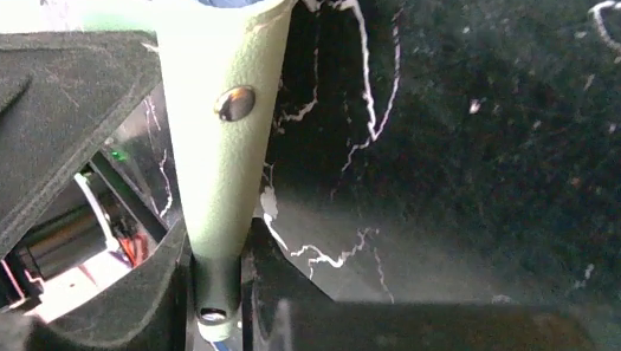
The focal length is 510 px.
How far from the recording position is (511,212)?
9.6 cm

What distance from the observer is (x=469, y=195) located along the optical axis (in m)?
0.102

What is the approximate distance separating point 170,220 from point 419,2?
0.199 metres

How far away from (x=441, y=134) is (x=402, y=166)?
0.047 feet

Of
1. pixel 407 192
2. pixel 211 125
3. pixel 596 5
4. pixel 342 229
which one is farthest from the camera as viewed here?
pixel 342 229

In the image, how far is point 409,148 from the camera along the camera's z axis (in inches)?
4.24

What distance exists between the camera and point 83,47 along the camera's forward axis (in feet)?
0.392

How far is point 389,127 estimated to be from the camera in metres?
0.109

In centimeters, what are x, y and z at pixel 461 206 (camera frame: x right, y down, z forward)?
(2.9, 0.6, 10.4)

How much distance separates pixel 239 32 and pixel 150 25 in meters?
0.061

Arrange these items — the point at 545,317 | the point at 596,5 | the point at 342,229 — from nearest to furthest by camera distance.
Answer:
1. the point at 545,317
2. the point at 596,5
3. the point at 342,229

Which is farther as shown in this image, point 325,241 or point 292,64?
point 325,241

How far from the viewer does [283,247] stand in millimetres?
172

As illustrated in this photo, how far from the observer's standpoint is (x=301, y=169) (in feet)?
0.466

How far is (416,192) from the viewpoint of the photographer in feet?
0.367

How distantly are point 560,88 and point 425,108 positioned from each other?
0.084ft

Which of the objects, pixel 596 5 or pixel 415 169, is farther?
pixel 415 169

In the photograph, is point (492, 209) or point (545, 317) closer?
point (545, 317)

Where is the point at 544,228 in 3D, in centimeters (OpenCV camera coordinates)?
(4.0, 0.9, 9.3)

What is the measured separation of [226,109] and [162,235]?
0.698 feet

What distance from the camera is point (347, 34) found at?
106 millimetres

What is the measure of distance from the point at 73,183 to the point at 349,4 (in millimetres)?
260

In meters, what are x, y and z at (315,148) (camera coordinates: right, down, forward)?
(0.001, -0.007, 0.133)
